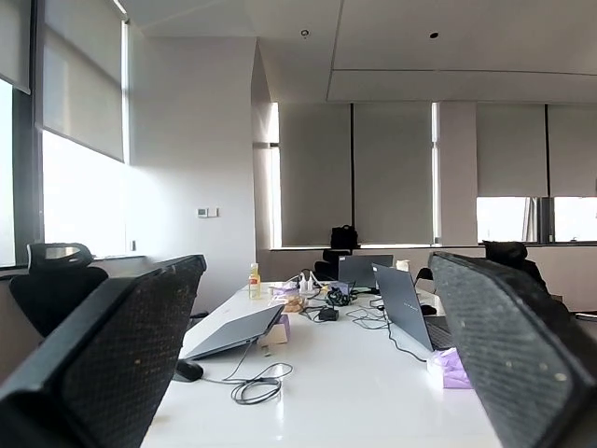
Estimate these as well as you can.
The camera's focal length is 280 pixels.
How far apart are point x=401, y=388 and point x=226, y=308 in real space, point to point (mm)? Reply in plain English.
Answer: The distance from point x=401, y=388 to point x=226, y=308 is 918 mm.
Please tell me the depth of point x=401, y=388 as seen from the camera. (in mm) Reply in plain English.
Answer: Measured from the camera, point x=401, y=388 is 604 mm away.
Point x=365, y=432 — depth (mm)? Reply in plain English.
Answer: Point x=365, y=432 has a depth from the camera of 470 mm.
Which of point x=226, y=308 and point x=512, y=274 is the camera farther from? Reply in plain English.
Answer: From the camera's viewpoint, the farther of point x=226, y=308 and point x=512, y=274 is point x=226, y=308.
how far away is point x=6, y=278 from the camera in this shot
(in mm) Reply in plain English.
Answer: From where the picture was taken, point x=6, y=278 is about 1139 mm away.
how far away is point x=512, y=274 from point x=482, y=287
(in mm) Reply in plain English.
Answer: Measured in 3D, the distance from point x=482, y=287 to point x=512, y=274 is 7 mm.
